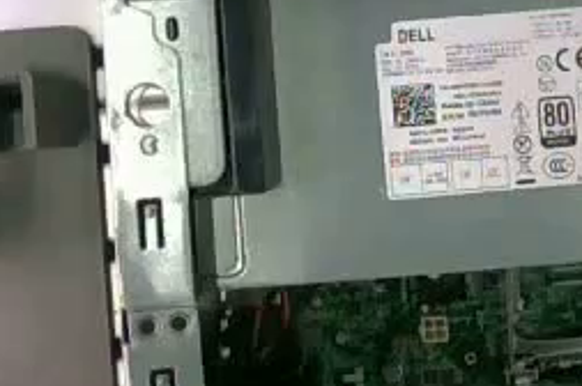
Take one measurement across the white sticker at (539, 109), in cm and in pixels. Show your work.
True size ≈ 4.1 cm
Edge pixels: (532, 13), (546, 185)
Size in pixels = √((546 - 532)² + (185 - 13)²) = 173 px
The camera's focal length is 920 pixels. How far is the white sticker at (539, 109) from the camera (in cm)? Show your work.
Depth = focal length × true size / size in pixels = 920 × 4.1 / 173 = 21.8 cm
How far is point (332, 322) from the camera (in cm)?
35.5
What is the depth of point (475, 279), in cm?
35.6
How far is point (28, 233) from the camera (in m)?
0.368
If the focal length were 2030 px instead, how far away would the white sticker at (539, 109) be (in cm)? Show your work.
Depth = focal length × true size / size in pixels = 2030 × 4.1 / 173 = 48.1 cm
